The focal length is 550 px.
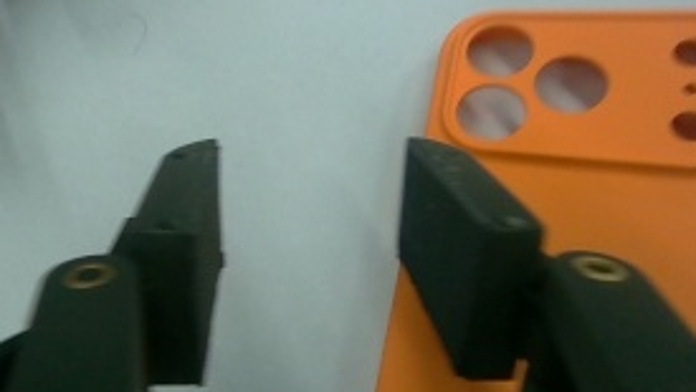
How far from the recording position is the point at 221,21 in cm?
19.7

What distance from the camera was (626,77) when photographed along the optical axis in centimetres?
14.4

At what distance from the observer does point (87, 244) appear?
171 millimetres

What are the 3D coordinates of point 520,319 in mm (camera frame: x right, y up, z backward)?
(25, -18, -85)

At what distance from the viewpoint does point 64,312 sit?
6.3 centimetres

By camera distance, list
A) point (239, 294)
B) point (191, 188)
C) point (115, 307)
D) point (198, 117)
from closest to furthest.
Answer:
point (115, 307), point (191, 188), point (239, 294), point (198, 117)

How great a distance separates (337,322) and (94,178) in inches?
3.93

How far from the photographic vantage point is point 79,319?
0.203 feet

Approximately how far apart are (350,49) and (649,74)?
0.083 m

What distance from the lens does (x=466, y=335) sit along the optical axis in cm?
8.5

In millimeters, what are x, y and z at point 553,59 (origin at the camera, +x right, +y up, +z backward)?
(52, 35, -150)

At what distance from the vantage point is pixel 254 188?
0.167m

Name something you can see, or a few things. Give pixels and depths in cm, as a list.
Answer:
- case (611, 208): 13.3 cm

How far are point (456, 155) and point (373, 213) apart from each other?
0.180 feet

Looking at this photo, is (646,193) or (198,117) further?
(198,117)

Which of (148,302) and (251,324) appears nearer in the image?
(148,302)

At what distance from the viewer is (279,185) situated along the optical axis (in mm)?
166

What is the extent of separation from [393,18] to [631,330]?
136 millimetres
